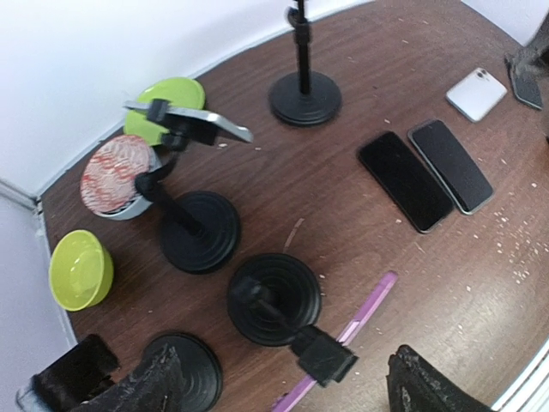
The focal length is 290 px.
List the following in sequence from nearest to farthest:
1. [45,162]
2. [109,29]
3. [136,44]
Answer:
[109,29], [136,44], [45,162]

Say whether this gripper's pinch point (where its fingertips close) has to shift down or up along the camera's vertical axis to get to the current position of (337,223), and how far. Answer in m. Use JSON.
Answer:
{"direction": "up", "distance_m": 0.042}

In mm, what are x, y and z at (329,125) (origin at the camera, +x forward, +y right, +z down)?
(411, 71, -132)

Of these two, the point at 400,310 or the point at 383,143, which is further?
the point at 383,143

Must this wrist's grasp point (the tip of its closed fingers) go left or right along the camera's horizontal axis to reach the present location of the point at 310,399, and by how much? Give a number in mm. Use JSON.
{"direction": "right", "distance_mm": 33}

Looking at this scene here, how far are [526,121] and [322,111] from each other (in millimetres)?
393

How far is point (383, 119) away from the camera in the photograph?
407 millimetres

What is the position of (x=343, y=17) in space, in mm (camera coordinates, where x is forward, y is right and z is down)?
(507, 130, -419)

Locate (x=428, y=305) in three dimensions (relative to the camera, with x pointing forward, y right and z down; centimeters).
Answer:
(31.4, 18.0, 11.1)

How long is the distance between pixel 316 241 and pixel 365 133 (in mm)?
179

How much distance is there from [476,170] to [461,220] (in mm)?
85

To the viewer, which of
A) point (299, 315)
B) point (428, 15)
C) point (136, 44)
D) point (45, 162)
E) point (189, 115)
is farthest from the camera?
point (428, 15)

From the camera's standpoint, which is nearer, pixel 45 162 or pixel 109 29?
pixel 109 29

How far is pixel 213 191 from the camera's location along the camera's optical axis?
1.294ft

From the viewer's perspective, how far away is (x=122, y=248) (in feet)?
1.248

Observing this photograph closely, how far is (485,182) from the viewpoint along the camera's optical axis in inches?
13.72

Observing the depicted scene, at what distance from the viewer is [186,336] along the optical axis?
1.051 ft

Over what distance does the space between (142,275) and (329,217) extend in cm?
26.6

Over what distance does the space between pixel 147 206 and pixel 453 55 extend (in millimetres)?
614

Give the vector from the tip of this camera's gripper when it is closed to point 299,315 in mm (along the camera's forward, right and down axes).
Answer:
(220, 19, 60)

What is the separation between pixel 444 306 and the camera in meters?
0.310

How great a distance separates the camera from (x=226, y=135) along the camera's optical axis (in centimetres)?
25.1

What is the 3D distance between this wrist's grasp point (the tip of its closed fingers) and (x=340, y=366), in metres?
0.072

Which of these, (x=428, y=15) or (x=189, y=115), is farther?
(x=428, y=15)

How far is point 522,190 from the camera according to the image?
34.5cm

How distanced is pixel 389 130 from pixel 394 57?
179 mm

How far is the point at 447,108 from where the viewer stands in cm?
40.5
